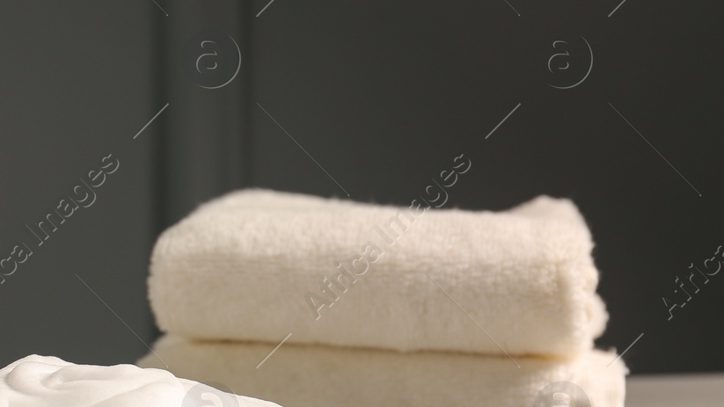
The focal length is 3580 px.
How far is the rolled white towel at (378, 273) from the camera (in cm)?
116.6
